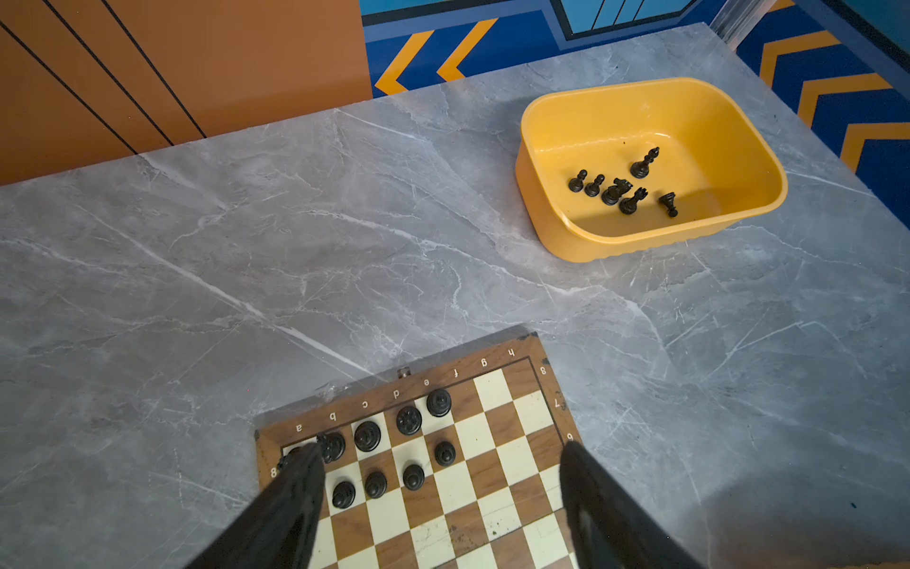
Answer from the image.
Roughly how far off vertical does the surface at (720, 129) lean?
approximately 5 deg
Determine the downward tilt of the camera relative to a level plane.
approximately 68 deg
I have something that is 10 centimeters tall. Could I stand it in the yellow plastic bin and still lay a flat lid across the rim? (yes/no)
no
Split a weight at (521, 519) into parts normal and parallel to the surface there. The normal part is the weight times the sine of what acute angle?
approximately 89 deg
